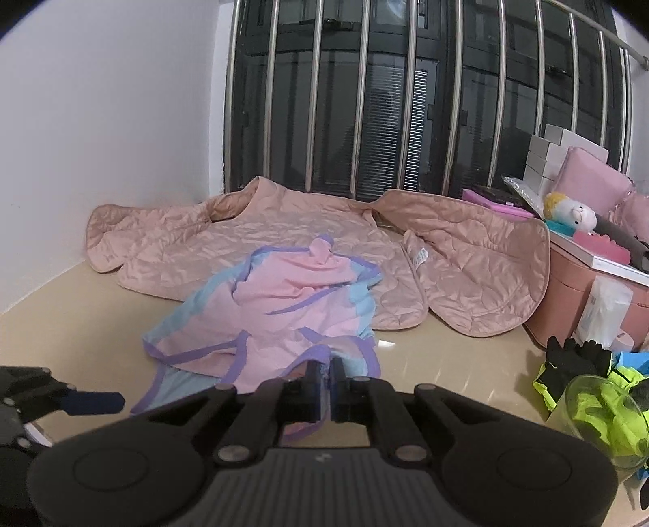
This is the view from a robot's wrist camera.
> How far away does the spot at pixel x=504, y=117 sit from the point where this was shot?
Depth: 621 mm.
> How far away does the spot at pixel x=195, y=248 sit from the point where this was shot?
Depth: 532 mm.
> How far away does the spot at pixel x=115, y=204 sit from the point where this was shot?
Depth: 562 mm.
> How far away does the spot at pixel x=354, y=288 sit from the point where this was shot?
Depth: 411 mm.
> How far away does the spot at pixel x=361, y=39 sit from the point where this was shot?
Depth: 594 mm.
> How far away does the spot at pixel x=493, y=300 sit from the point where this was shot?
Depth: 410 mm.
